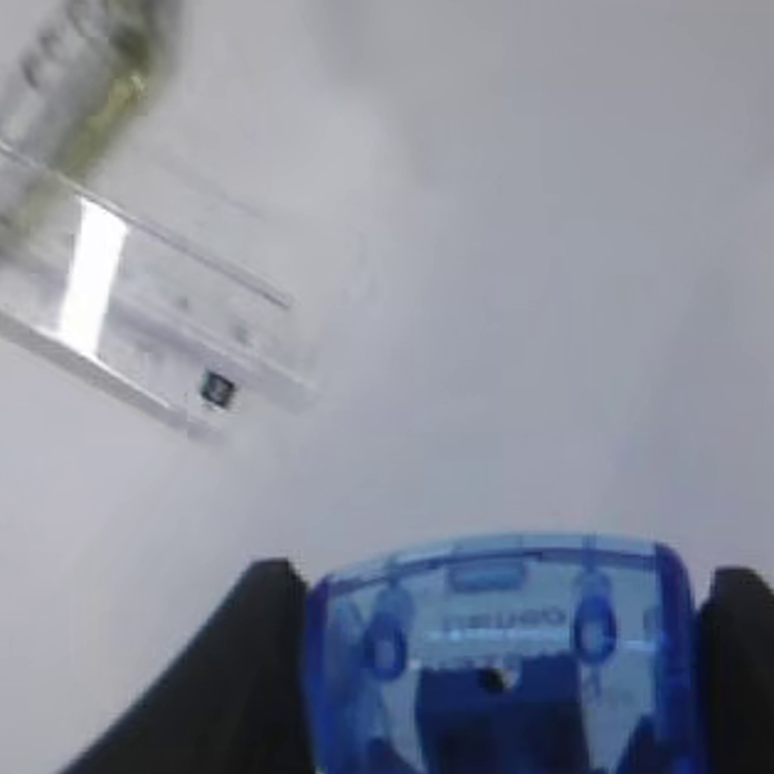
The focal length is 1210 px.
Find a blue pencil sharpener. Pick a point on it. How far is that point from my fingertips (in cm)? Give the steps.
Where the fingertips would meet: at (496, 599), depth: about 12.1 cm
Blue pencil sharpener: at (499, 681), depth: about 10.7 cm
Ahead = object depth - fingertip depth = 10.7 - 12.1 = -1.4 cm
Right of the fingertips: about 0.0 cm
Down from the fingertips: about 0.4 cm
Distance = sqrt(ahead^2 + right^2 + down^2) = sqrt((-1.4)^2 + 0.0^2 + 0.4^2) = 1.5 cm
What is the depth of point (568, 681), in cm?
10.7
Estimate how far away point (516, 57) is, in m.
0.179
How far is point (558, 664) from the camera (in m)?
0.106
